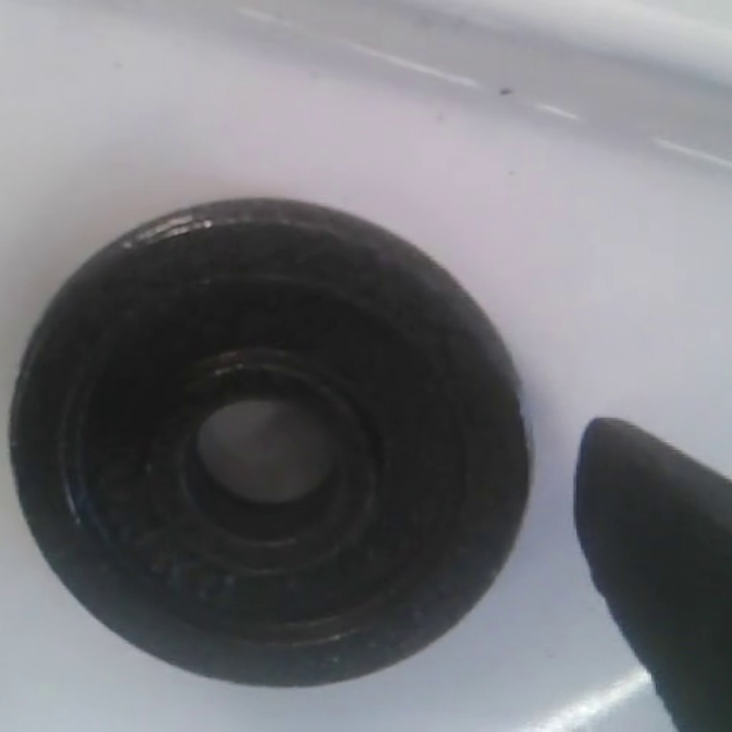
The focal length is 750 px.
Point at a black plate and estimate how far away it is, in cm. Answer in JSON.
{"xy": [267, 443], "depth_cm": 13.8}
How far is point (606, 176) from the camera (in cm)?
12.7
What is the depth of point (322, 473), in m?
0.14
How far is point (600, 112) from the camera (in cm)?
12.5
